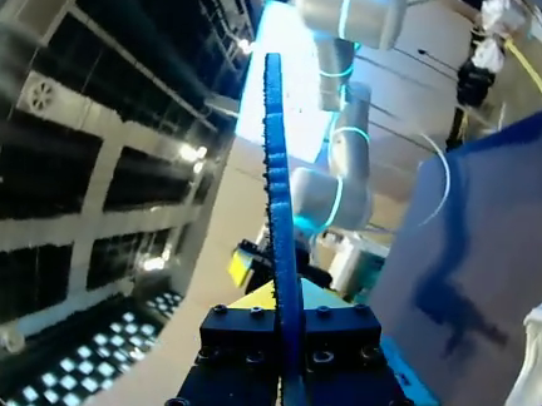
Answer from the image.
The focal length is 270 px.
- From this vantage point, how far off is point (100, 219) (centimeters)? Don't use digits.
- four hundred fifty centimetres
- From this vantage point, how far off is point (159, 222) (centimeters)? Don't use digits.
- six hundred nineteen centimetres
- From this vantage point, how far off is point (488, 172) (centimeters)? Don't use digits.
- fifty centimetres
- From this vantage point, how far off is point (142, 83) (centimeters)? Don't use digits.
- four hundred fourteen centimetres
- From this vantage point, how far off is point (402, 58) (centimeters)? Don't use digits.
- one hundred ninety-three centimetres
